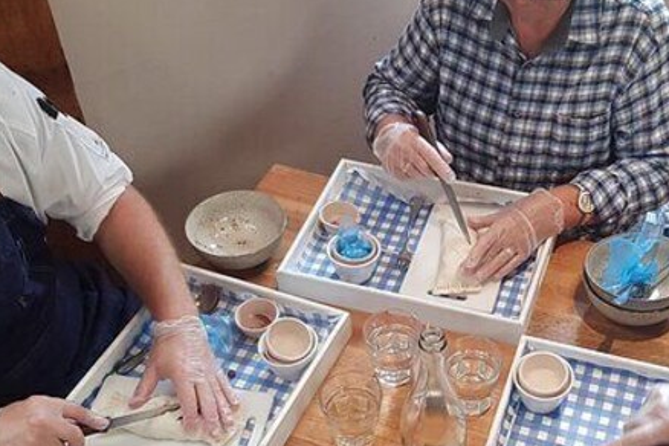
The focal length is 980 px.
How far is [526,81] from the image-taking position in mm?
2015

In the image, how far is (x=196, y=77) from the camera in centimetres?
259

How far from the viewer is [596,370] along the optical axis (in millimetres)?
1620

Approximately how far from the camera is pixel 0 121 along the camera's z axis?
1781mm

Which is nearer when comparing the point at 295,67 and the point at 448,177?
the point at 448,177

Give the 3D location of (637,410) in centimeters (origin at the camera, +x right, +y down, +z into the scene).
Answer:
(50, 31, 155)

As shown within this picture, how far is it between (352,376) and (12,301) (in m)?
0.64

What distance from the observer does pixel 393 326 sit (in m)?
1.69

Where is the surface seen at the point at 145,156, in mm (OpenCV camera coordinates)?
(-501, -177, 2694)

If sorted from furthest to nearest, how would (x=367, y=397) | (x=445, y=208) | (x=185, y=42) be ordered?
(x=185, y=42) > (x=445, y=208) > (x=367, y=397)

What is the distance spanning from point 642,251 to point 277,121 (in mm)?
1295

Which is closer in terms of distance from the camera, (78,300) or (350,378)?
(350,378)

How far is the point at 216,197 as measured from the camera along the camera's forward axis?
6.53 feet

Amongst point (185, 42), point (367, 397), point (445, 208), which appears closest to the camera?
point (367, 397)

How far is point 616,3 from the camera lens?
192 cm

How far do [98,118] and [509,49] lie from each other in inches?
43.5

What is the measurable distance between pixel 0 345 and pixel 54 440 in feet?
1.23

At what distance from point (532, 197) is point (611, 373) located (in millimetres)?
404

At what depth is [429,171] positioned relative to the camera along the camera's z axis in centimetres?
195

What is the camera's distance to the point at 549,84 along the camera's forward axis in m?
1.99

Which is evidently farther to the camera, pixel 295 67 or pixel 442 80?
pixel 295 67

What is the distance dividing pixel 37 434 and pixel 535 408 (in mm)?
769

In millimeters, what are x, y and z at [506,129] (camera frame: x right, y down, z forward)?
(368, -201, 2071)
